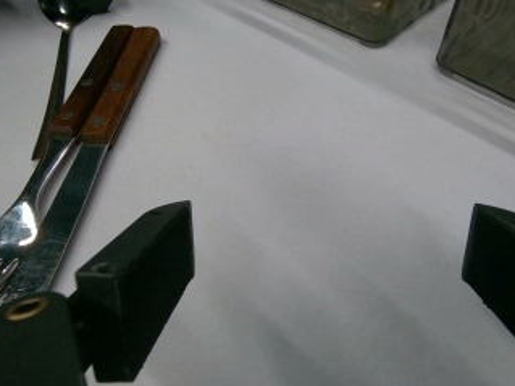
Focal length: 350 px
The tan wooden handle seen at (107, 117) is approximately 1.5 cm in width.
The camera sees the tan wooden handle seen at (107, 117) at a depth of 17.4 cm.
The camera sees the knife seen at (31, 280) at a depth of 13.1 cm.
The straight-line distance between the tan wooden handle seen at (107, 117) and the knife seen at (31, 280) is 8.3 cm.
